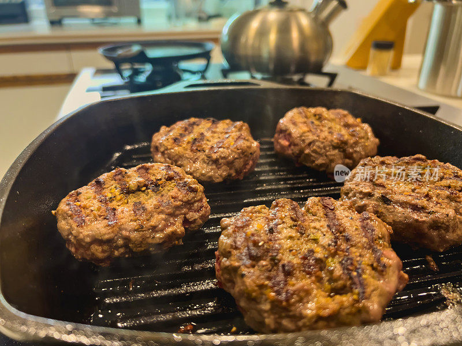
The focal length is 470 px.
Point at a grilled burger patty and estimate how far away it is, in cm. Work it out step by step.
Pixel: (307, 264)
Edge pixels: (217, 259), (406, 275)
Apparent size = √((406 − 217)² + (275 − 259)²) = 190 px
Real size ≈ 10.0 cm
Depth = focal length × real size / apparent size = 470 × 10.0 / 190 = 24.7 cm
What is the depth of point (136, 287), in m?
0.27
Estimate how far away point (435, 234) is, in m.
0.28
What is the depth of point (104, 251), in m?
0.27
